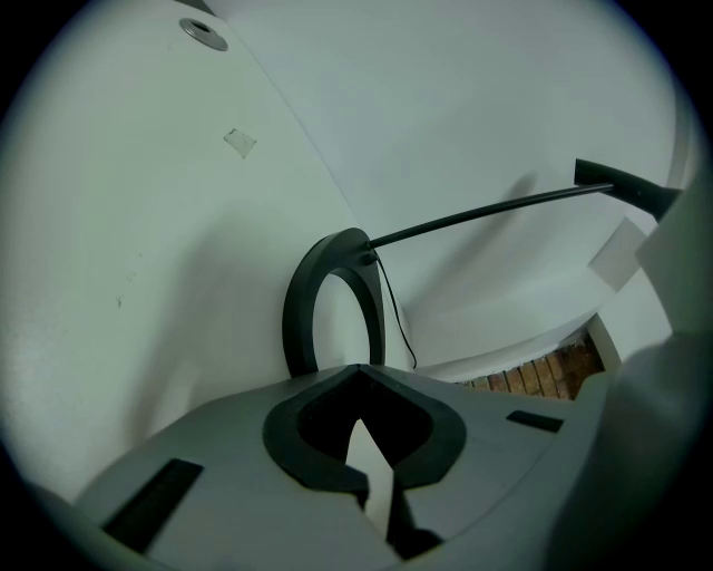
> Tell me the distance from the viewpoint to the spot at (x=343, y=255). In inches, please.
Estimated at 5.9in.
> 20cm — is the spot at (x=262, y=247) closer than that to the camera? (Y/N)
Y
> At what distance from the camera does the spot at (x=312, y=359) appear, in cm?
I'd say 8.9cm.
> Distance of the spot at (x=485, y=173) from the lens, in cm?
The camera is 19.5cm from the spot at (x=485, y=173).
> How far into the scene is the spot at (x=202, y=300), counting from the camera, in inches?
2.2in or so.
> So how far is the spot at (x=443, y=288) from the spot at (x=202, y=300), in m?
The distance is about 0.432m.
